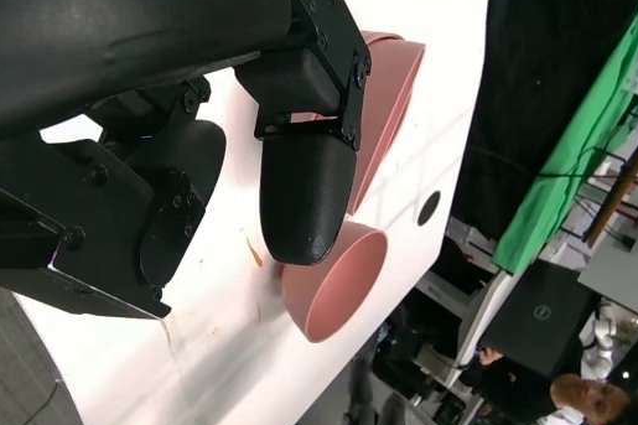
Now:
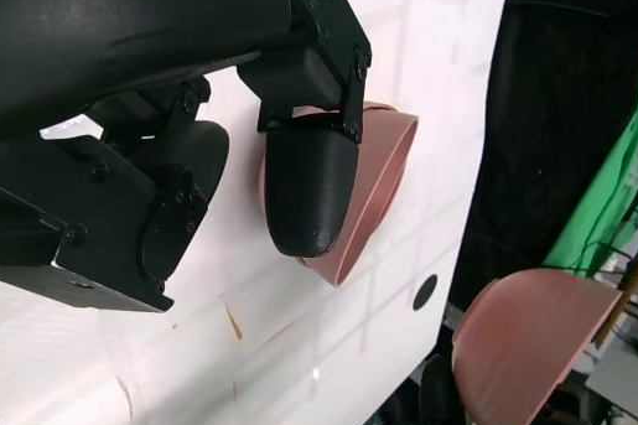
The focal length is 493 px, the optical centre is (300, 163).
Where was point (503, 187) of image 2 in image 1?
[501, 100]
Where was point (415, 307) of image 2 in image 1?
[420, 223]
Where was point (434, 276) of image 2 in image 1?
[437, 193]
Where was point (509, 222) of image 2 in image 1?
[507, 134]
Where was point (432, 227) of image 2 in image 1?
[435, 146]
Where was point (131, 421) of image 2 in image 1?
[170, 346]
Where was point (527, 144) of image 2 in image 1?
[525, 55]
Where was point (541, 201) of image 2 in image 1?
[539, 111]
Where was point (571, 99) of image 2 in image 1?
[571, 6]
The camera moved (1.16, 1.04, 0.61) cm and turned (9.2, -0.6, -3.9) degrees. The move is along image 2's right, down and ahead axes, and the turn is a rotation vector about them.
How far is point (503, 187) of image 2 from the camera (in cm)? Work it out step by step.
Same point in image 1: (501, 100)
Lens distortion: small
Corrected for the turn = (501, 100) rotated by (-9.2, 0.6, 3.9) degrees = (507, 193)
Disparity in y = 193 − 187 = 6 px, too small to triangulate
Estimated depth ≈ 98.2 cm
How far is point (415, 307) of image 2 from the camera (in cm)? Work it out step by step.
Same point in image 1: (420, 223)
Lens distortion: small
Corrected for the turn = (420, 223) rotated by (-9.2, 0.6, 3.9) degrees = (422, 315)
Disparity in y = 315 − 307 = 8 px, too small to triangulate
Estimated depth ≈ 70.5 cm
